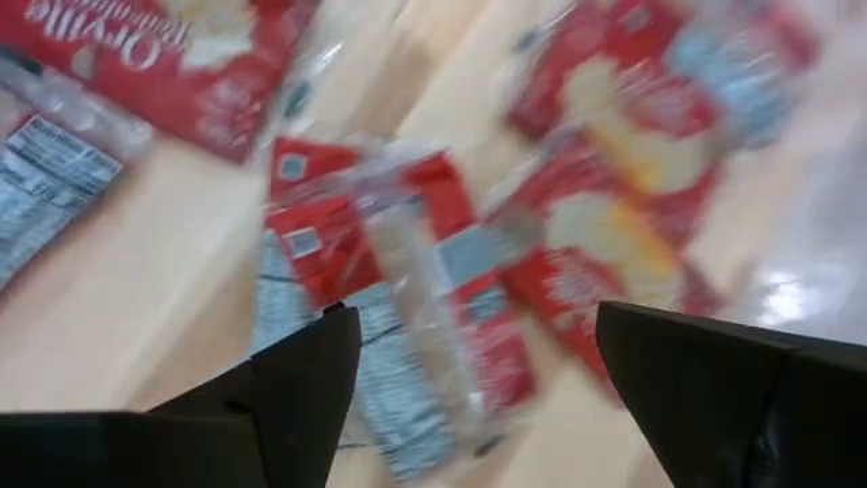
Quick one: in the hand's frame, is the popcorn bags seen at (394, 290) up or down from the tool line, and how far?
0.056 metres down
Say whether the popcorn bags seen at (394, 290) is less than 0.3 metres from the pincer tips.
yes
